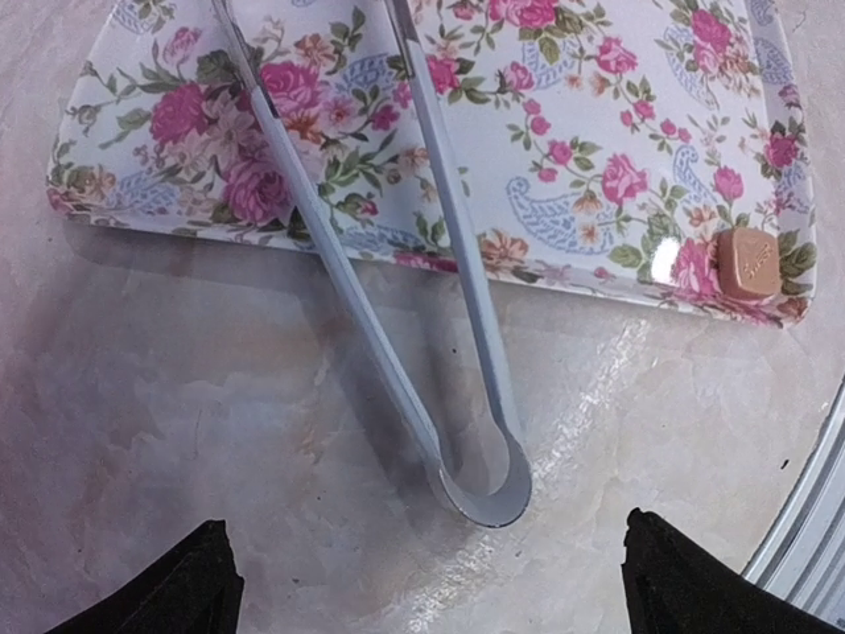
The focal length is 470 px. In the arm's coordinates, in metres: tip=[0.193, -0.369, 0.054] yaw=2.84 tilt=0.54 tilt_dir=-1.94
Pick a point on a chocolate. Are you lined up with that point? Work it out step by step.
Chocolate: pixel (749, 258)
Where the gripper would land: (423, 488)
Offset right in the image: about 0.121 m
Offset up in the image: about 0.073 m
Image right, in the arm's axes = (cos(yaw), sin(yaw)) = (cos(2.84), sin(2.84)) = (-0.955, 0.297)
Image up, in the arm's axes = (-sin(yaw), cos(yaw)) = (-0.297, -0.955)
Move = offset right * image right + offset up * image up = 0.121 * (-0.955, 0.297) + 0.073 * (-0.297, -0.955) = (-0.137, -0.034) m
Goal = tip + move = (0.193, -0.369) + (-0.137, -0.034) = (0.056, -0.403) m
Distance to move = sqrt((-0.137)^2 + (-0.034)^2) = 0.141 m
Lined up (within 0.02 m)? 0.141 >= 0.02, so no
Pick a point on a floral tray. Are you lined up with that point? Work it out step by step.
Floral tray: pixel (623, 131)
Where the gripper would land: (423, 488)
Offset right in the image: about 0.077 m
Offset up in the image: about 0.120 m
Image right, in the arm's axes = (cos(yaw), sin(yaw)) = (cos(2.84), sin(2.84)) = (-0.955, 0.297)
Image up, in the arm's axes = (-sin(yaw), cos(yaw)) = (-0.297, -0.955)
Move = offset right * image right + offset up * image up = 0.077 * (-0.955, 0.297) + 0.120 * (-0.297, -0.955) = (-0.109, -0.092) m
Goal = tip + move = (0.193, -0.369) + (-0.109, -0.092) = (0.084, -0.461) m
Distance to move = sqrt((-0.109)^2 + (-0.092)^2) = 0.143 m
Lined up (within 0.02 m)? 0.143 >= 0.02, so no
